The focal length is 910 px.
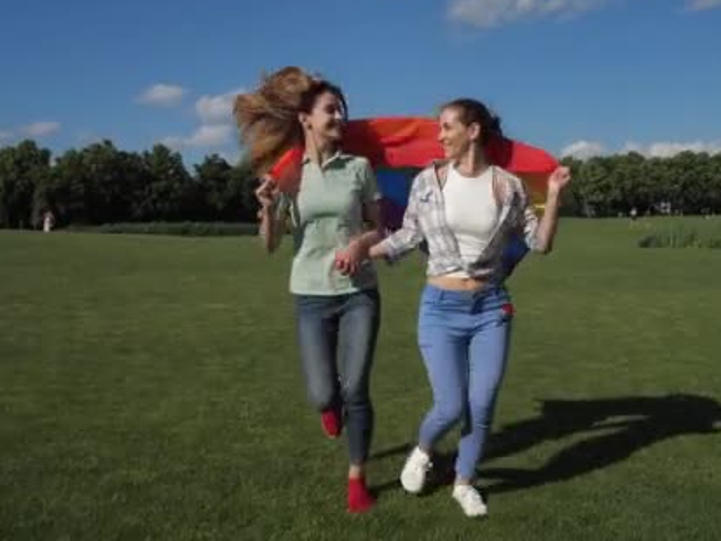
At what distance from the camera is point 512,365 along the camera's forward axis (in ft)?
35.8

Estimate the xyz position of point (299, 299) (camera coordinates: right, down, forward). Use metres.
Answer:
(-0.37, 0.18, 5.63)

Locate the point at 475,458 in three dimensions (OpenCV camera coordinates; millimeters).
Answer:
(701, 1141, 5518)

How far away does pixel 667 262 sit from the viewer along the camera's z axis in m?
31.7

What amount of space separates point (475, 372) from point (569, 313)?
11376 millimetres

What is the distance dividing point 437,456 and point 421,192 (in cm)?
229

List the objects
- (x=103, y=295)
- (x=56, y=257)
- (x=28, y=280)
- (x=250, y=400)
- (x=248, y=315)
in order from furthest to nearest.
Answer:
(x=56, y=257)
(x=28, y=280)
(x=103, y=295)
(x=248, y=315)
(x=250, y=400)

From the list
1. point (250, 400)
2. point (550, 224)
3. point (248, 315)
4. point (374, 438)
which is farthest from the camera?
point (248, 315)

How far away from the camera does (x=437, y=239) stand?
5.42 meters

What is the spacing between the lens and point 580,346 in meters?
12.4

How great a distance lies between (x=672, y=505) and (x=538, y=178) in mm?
2448

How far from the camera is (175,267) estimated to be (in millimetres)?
28360

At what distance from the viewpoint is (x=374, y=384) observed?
31.8 ft

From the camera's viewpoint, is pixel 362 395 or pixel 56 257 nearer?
pixel 362 395

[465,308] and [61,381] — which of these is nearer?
[465,308]

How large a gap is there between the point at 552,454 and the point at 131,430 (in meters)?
3.34

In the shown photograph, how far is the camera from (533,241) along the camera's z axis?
5512 millimetres

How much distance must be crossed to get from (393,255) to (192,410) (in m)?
3.47

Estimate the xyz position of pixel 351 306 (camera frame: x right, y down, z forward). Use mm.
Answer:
(-52, 217, 5550)

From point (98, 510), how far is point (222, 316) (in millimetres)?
10444

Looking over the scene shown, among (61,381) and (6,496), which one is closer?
(6,496)

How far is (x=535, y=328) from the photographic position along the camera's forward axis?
14.3m

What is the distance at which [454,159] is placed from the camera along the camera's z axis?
5479 mm
